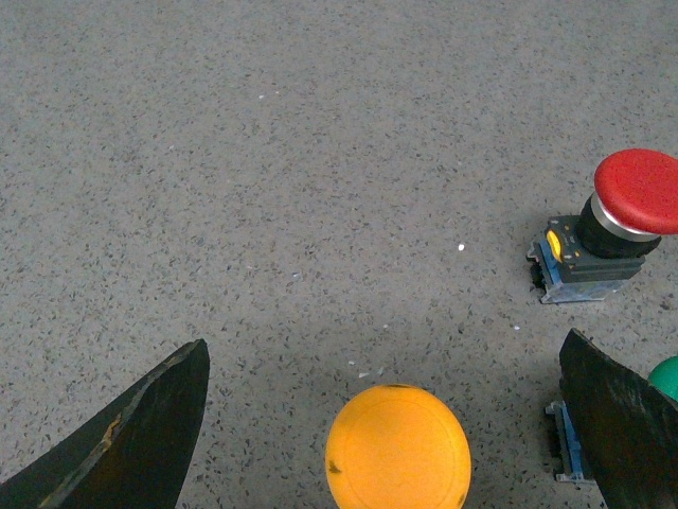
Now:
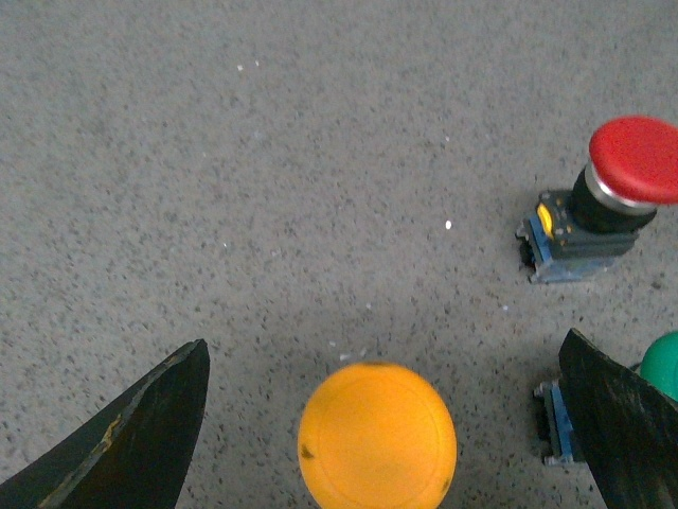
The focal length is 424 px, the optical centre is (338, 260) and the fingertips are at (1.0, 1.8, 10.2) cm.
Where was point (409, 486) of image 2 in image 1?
[427, 499]
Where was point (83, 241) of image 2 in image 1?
[116, 263]
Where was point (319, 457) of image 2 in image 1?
[345, 472]
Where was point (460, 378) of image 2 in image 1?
[473, 396]
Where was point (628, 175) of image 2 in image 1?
[632, 206]
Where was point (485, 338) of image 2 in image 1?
[498, 357]
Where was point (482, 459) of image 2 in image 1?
[496, 475]
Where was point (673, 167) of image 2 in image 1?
[675, 199]
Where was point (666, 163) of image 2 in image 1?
[669, 196]
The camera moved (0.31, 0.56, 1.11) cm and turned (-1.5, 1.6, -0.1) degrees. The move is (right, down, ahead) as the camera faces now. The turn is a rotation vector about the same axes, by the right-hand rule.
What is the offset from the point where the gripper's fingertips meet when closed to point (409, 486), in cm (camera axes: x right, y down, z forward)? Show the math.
In image 1: (427, 499)
Lens distortion: small
With the camera's turn undone = (427, 499) rotated by (1.5, -1.6, 0.1) degrees = (413, 483)
Parallax in x = 413 - 409 = 4 px, too small to triangulate
Estimated depth ≈ 9.3 cm
Right of the camera = (x - centre x) · depth / focal length = (409 - 338) · 9.3 / 424 = 1.6 cm
Down from the camera = (y - centre y) · depth / focal length = (486 - 260) · 9.3 / 424 = 5.0 cm
From the fingertips = (right, down, depth) - fingertips = (1.6, 5.0, 9.3) - (1.0, 1.8, 10.2) = (0.6, 3.2, -0.9) cm
Between the fingers? no
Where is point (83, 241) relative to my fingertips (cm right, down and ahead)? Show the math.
In image 1: (116, 263)
Lens distortion: small
With the camera's turn undone = (116, 263) rotated by (1.5, -1.6, 0.1) degrees = (101, 251)
Parallax in x = 101 - 83 = 18 px
Pixels from centre = 101 - 338 = -237 px
Depth = (focal length · move right - pixels from centre · move ahead) / parallax = (424 · 0.31 - (-237) · 1.11) / 18 = (131.44 - (-263.07)) / 18 = 394.51 / 18 = 21.9 cm
Right of the camera = (x - centre x) · depth / focal length = (83 - 338) · 21.9 / 424 = -13.2 cm
Down from the camera = (y - centre y) · depth / focal length = (241 - 260) · 21.9 / 424 = -1.0 cm
From the fingertips = (right, down, depth) - fingertips = (-13.2, -1.0, 21.9) - (1.0, 1.8, 10.2) = (-14.2, -2.8, 11.7) cm
Between the fingers? no
